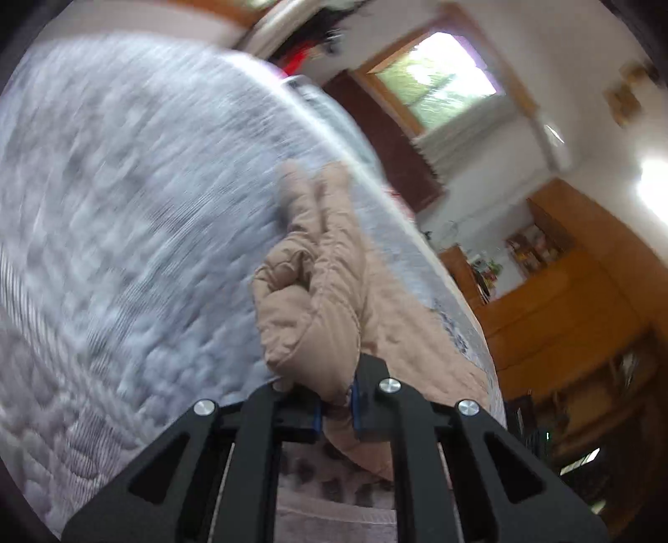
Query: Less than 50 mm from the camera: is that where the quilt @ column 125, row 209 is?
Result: No.
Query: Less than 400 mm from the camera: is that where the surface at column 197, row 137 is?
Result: Yes.
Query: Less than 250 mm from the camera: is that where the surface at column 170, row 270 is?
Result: Yes.
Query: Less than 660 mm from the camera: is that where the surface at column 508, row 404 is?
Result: No.
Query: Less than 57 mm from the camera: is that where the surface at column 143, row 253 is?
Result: No.
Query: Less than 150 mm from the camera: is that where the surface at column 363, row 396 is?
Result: Yes.
